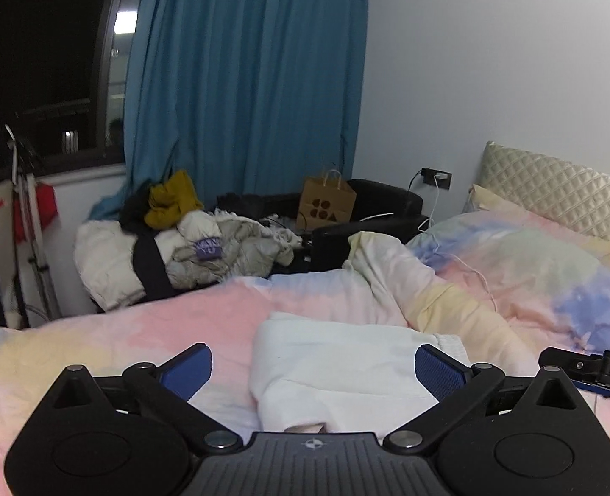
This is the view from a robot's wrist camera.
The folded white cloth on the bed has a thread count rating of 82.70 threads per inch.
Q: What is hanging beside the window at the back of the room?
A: A long curtain
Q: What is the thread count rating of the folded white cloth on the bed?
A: Its thread count rating is 82.70 threads per inch.
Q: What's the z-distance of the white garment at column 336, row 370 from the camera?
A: 44.1cm
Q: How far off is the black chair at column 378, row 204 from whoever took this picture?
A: 177.8cm
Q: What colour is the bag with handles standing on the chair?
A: The bag is brown.
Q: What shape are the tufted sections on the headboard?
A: Diamond-shaped
